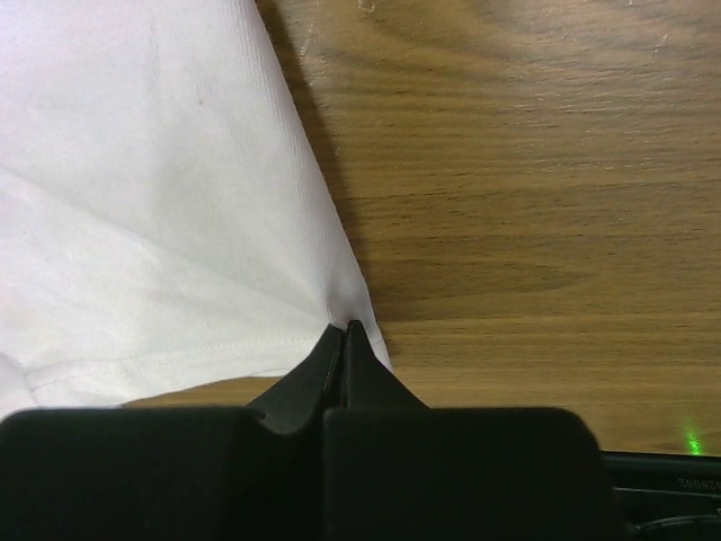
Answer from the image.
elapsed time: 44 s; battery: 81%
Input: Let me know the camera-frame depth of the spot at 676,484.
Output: Around 8.2 in.
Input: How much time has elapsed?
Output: The elapsed time is 44 s.
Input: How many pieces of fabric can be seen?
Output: One
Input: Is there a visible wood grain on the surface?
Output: Yes
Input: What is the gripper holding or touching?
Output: The gripper's tips are touching the white cloth near its corner.
